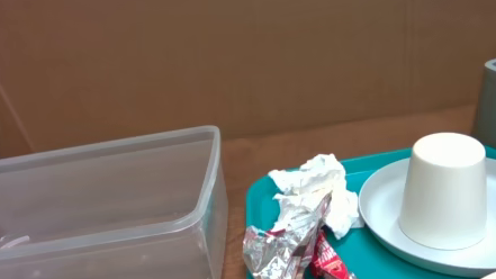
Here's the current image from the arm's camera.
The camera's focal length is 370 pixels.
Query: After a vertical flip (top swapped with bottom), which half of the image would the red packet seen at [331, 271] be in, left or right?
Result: Right.
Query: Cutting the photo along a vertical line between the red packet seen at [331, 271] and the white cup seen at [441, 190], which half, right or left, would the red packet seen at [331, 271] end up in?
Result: Left.
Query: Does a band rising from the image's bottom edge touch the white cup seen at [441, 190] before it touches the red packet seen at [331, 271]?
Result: No.
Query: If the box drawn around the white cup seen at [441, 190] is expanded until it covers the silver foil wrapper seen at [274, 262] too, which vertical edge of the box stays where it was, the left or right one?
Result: Right.
